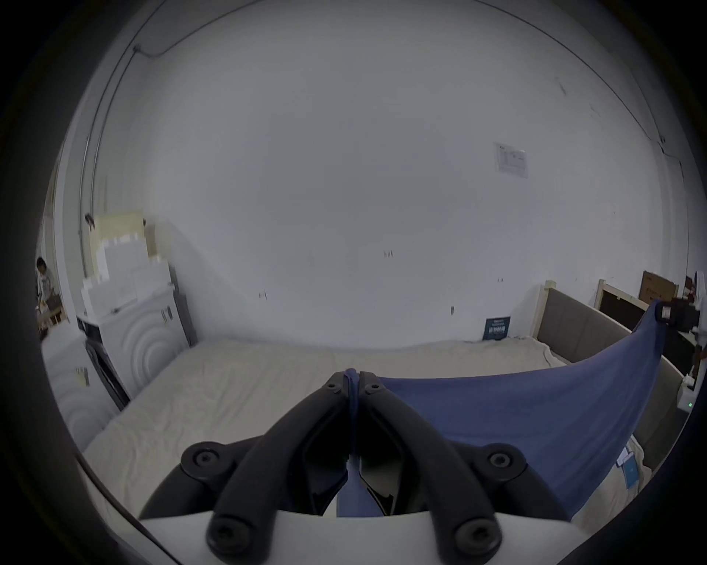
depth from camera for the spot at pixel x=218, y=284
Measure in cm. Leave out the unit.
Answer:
102.3
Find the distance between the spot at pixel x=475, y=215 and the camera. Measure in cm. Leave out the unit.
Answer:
84.0
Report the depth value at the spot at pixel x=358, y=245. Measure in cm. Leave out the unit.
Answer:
91.8
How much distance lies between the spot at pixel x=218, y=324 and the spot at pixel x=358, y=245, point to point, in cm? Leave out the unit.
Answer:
96.6
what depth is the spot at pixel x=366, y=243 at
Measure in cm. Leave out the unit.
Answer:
91.3
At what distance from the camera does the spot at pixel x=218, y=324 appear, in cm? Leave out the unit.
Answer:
109.5
